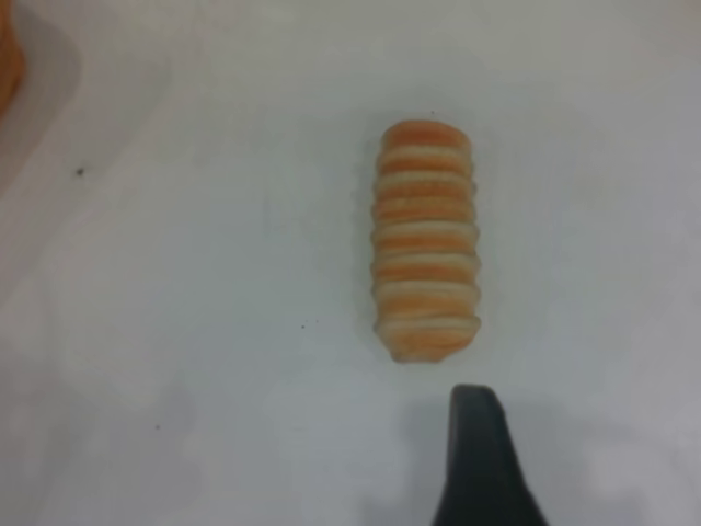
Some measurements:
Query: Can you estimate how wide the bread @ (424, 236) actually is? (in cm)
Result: 6.0 cm.
